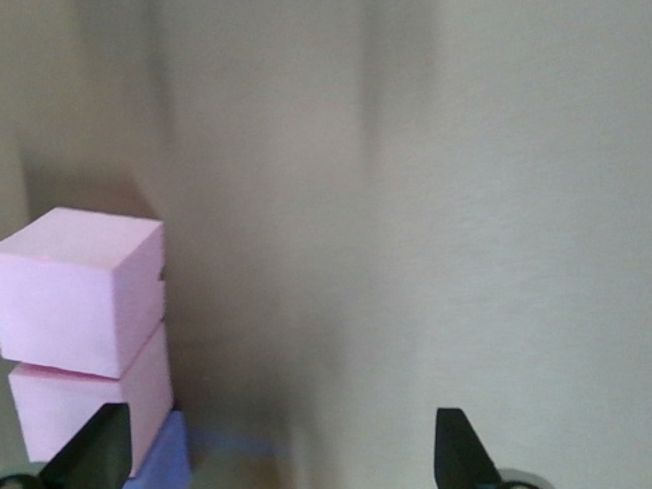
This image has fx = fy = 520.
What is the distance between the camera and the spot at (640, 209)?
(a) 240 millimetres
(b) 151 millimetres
(a) 240 millimetres

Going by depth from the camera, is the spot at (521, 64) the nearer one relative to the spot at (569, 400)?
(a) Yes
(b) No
(a) Yes

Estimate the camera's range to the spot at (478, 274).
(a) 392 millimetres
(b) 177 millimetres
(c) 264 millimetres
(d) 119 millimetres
(c) 264 millimetres

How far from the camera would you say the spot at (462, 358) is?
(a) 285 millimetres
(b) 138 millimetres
(a) 285 millimetres

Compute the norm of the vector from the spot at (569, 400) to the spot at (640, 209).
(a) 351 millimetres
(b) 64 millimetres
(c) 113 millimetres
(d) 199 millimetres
(c) 113 millimetres

